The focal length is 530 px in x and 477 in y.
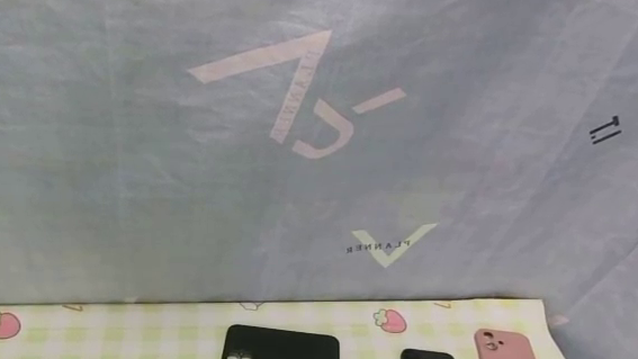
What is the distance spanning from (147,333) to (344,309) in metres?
0.275

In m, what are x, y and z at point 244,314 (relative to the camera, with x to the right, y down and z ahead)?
(-0.100, 0.202, 0.697)

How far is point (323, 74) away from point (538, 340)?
0.541 m

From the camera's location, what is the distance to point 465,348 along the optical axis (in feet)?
2.330

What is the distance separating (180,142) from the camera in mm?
472

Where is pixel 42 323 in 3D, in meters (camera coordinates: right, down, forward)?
(-0.354, 0.203, 0.639)

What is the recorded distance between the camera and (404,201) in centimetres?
63.7

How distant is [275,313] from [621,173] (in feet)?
1.488

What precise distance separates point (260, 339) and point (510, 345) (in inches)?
13.45

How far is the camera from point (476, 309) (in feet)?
2.563

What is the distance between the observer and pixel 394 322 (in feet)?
2.417

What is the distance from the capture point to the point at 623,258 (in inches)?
26.58

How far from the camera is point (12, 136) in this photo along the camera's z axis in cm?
44.0

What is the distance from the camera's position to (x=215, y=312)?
69.1 centimetres

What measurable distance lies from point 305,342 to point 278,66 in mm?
411

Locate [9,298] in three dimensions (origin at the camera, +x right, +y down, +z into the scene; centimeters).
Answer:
(-39.4, 16.6, 63.4)

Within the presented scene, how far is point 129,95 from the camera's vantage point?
431 millimetres
